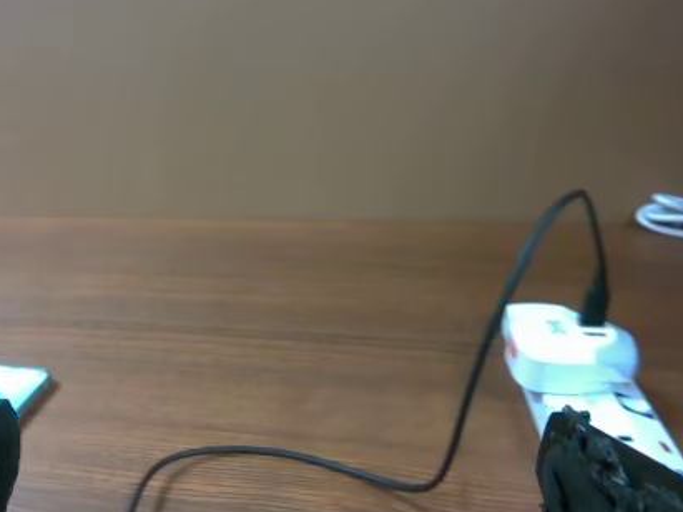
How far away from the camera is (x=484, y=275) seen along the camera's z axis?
529 mm

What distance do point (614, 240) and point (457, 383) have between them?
31.1 centimetres

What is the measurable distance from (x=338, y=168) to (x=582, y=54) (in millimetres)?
268

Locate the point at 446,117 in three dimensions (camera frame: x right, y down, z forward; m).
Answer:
(0.109, -0.148, 0.583)

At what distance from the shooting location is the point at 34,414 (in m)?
0.35

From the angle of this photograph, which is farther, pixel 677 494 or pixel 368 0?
pixel 368 0

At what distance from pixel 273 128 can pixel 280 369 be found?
0.30 m

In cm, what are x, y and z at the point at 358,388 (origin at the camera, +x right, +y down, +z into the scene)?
(1.0, 9.2, 38.2)

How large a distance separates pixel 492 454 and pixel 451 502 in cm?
4.6

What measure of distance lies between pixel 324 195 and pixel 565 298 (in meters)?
0.27

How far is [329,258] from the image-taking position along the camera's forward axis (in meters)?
0.56

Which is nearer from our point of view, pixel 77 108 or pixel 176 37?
pixel 176 37

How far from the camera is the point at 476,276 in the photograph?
1.725 ft

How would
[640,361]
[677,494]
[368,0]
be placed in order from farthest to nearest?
[368,0], [640,361], [677,494]

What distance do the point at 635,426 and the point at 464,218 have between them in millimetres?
345

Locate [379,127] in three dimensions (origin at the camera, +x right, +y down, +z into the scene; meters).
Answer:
(0.040, -0.140, 0.588)

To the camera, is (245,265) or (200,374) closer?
(200,374)

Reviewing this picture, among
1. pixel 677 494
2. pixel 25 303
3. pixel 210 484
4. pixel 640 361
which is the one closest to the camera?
pixel 677 494

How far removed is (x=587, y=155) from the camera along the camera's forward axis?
60.4 cm

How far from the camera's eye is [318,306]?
1.558 feet

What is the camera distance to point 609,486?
0.266ft

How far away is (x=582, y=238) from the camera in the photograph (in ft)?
1.98

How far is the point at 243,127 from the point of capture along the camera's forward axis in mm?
587
